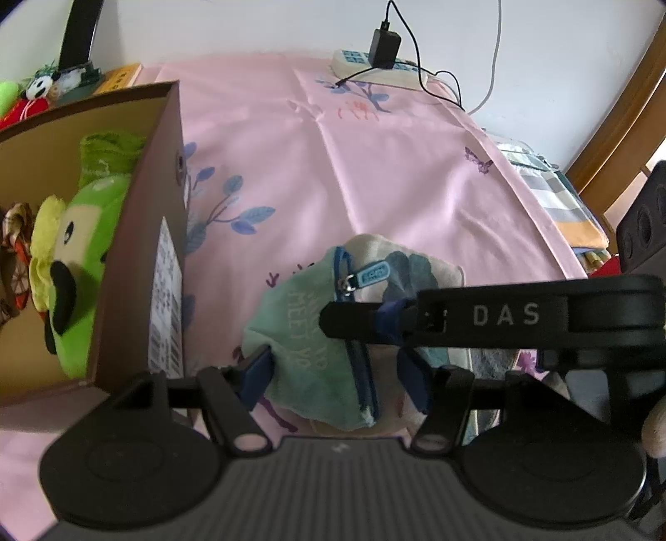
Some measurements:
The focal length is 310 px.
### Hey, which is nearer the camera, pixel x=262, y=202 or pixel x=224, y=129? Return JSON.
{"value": "pixel x=262, y=202"}

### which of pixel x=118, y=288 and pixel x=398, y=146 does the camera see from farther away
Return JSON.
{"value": "pixel x=398, y=146"}

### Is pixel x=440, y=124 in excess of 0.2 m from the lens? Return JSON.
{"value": true}

